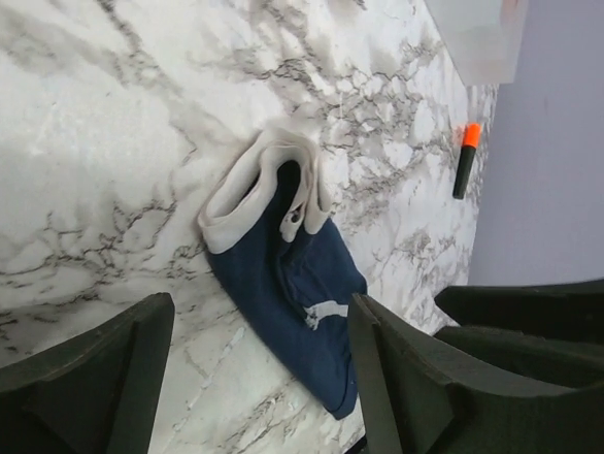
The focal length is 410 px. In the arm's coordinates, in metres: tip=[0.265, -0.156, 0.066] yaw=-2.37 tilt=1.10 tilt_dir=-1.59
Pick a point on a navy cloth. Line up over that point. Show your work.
Navy cloth: at (275, 279)
Spot straight below the gripper: (164, 281)
Gap right in the picture ~ 0.071 m
Gap up in the picture ~ -0.013 m
Picture right, in the arm's axes = (cos(yaw), sin(yaw)) = (cos(-2.37), sin(-2.37)) = (-0.717, -0.697)
Picture up, in the arm's axes = (-sin(yaw), cos(yaw)) = (0.697, -0.717)
Move = gap right * picture right + gap up * picture up = 0.071 * (-0.717, -0.697) + (-0.013) * (0.697, -0.717) = (-0.060, -0.040) m
Goal = tip + move = (0.265, -0.156) + (-0.060, -0.040) = (0.205, -0.196) m
Distance to move = sqrt((-0.060)**2 + (-0.040)**2) = 0.072 m
Lined up to begin with (within 0.02 m)? 0.072 >= 0.02, so no
